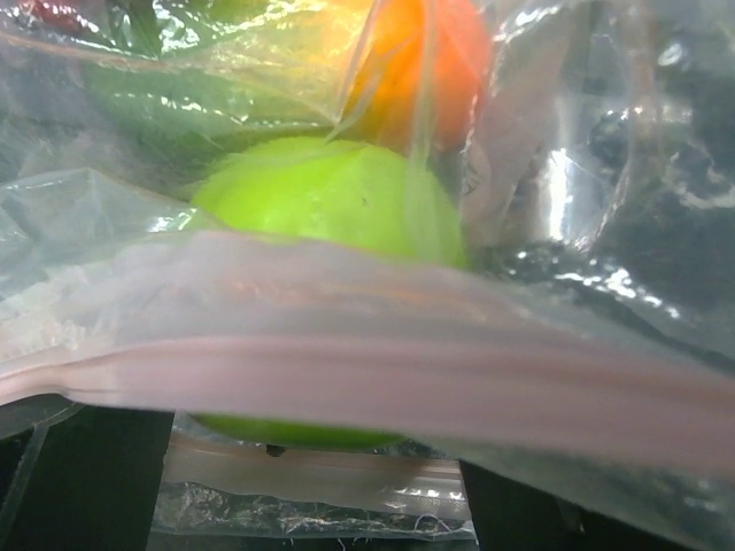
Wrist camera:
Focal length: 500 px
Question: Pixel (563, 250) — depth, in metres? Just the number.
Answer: 0.172

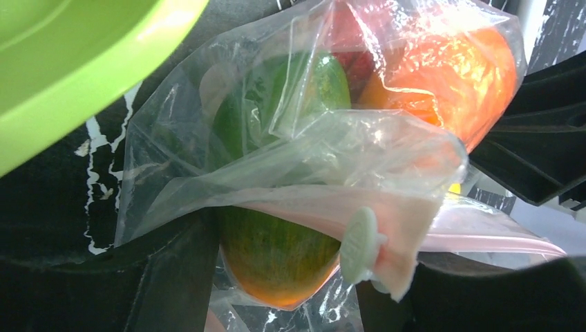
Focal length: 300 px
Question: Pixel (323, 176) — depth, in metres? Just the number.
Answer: 0.101

